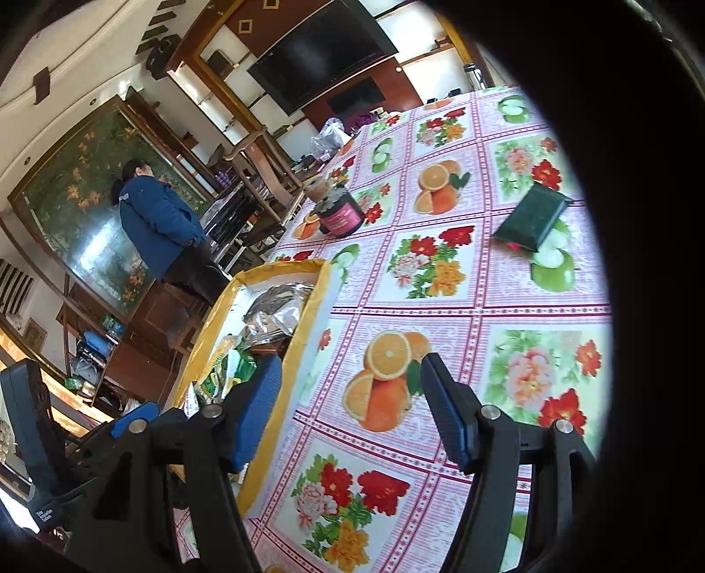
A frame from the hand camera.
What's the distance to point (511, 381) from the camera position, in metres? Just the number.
0.151
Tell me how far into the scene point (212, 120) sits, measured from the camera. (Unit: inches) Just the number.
90.3
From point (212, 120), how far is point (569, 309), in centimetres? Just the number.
332.8
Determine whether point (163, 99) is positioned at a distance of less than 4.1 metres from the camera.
yep
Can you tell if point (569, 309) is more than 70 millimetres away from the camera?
yep
